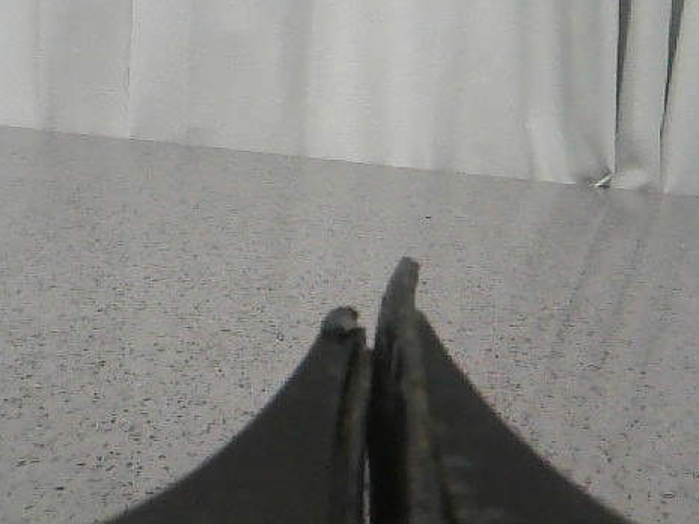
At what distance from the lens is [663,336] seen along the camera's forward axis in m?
0.44

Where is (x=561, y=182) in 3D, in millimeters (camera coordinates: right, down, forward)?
(234, -87, 803)

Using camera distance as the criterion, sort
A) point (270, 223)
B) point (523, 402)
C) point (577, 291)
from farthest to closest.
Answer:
point (270, 223) → point (577, 291) → point (523, 402)

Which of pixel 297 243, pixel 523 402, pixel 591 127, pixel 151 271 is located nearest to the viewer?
pixel 523 402

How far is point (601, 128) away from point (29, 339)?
611 mm

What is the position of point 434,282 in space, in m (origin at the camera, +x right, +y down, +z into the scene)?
(0.056, 0.013, 0.486)

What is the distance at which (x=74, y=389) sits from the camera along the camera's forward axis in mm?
330

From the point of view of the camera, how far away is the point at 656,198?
30.64 inches

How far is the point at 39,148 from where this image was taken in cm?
71.7

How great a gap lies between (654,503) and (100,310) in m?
0.28

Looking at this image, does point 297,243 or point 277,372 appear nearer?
point 277,372

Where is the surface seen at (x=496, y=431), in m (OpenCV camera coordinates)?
(0.016, 0.018, 0.081)

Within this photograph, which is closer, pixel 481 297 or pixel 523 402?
pixel 523 402

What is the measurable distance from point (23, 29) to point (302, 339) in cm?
53.7

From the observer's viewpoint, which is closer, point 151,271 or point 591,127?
point 151,271

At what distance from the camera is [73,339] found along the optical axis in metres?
0.37

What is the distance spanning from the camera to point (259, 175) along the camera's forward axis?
70.2 cm

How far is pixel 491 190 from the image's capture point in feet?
2.44

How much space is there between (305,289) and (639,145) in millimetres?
497

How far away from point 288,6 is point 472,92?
8.29 inches

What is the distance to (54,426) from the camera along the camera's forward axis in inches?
11.97

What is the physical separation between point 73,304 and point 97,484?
155mm

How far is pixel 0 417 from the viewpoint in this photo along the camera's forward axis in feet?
1.01
